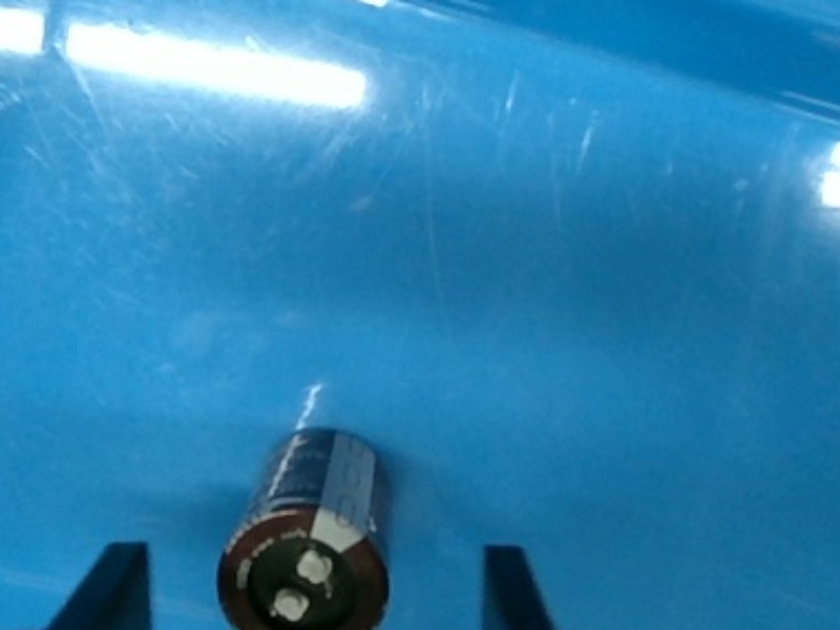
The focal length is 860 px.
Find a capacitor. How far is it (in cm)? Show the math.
Pixel: (303, 575)
Opposite edges: (228, 546), (383, 546)
Size in the image = 383 - 228 = 155 px
Real size ≈ 2.7 cm
Distance = focal length · real size / size in the image = 860 · 2.7 / 155 = 15.0 cm
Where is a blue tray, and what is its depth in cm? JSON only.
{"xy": [142, 116], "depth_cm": 17.6}
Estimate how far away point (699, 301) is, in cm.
17.8
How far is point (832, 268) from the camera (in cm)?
17.6
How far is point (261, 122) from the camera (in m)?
0.176
